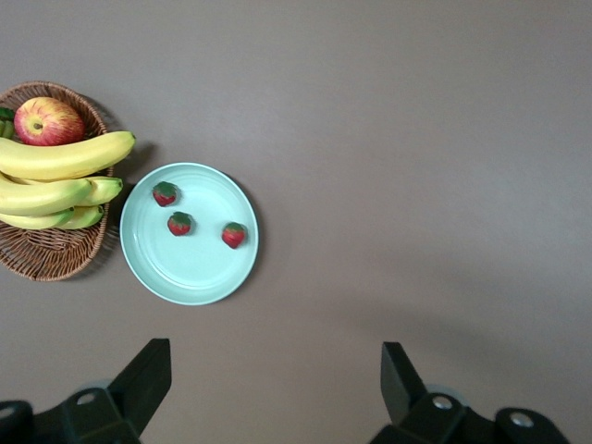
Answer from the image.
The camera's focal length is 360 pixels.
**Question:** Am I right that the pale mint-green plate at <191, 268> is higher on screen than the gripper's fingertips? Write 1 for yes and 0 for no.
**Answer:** 1

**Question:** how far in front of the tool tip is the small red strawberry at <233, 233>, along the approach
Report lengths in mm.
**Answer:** 313 millimeters

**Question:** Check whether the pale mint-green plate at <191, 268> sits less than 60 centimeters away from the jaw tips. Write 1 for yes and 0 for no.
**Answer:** 1

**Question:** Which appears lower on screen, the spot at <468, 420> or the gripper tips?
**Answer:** the spot at <468, 420>

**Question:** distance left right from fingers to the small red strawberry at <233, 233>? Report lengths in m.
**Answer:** left 0.077 meters

